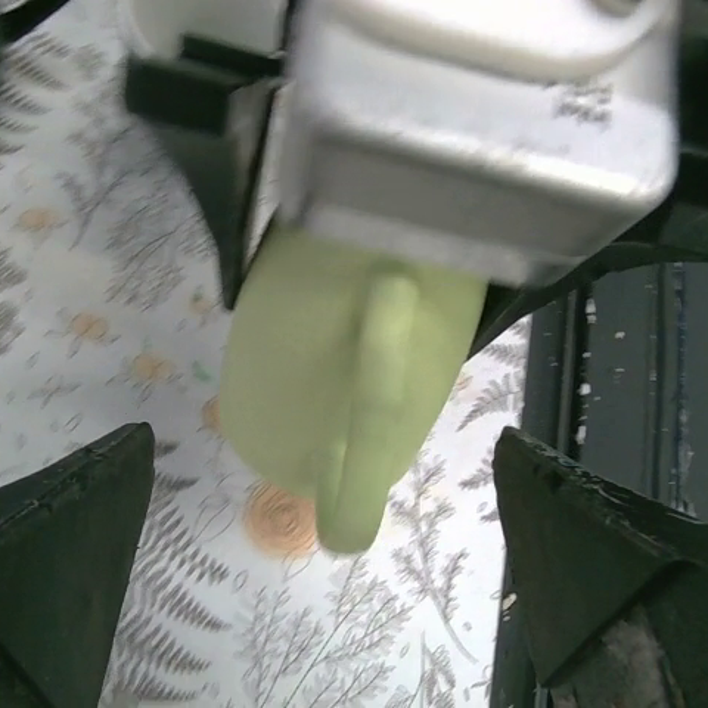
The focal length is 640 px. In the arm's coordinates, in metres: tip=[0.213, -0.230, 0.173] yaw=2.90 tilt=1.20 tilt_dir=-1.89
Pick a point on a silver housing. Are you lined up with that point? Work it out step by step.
Silver housing: at (483, 133)
Spot straight below the gripper: (284, 475)
Gap right in the image ≈ -0.003 m
Gap up in the image ≈ 0.012 m
Image right, in the arm's axes = (cos(yaw), sin(yaw)) = (cos(2.90), sin(2.90)) = (-0.971, 0.239)
Image up, in the arm's axes = (-sin(yaw), cos(yaw)) = (-0.239, -0.971)
Move = gap right × image right + gap up × image up = -0.003 × (-0.971, 0.239) + 0.012 × (-0.239, -0.971) = (0.000, -0.012) m
New position = tip + move = (0.213, -0.230) + (0.000, -0.012) = (0.213, -0.242) m
Length of the move = √(0.000² + (-0.012)²) = 0.012 m
Lined up (within 0.02 m)? 0.012 < 0.02, so yes
